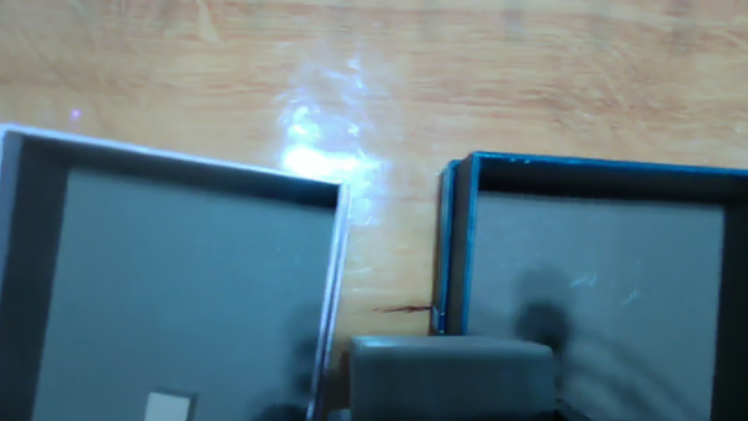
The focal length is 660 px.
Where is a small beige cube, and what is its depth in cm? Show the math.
Position in the image: (168, 407)
Endpoints: (147, 411), (187, 418)
Apparent size = √((187 − 147)² + (418 − 411)²) = 41 px
Physical size ≈ 2.0 cm
Depth = focal length × physical size / apparent size = 660 × 2.0 / 41 = 32.2 cm
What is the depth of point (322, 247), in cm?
34.7
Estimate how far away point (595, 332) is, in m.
0.347
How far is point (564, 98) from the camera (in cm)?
35.3
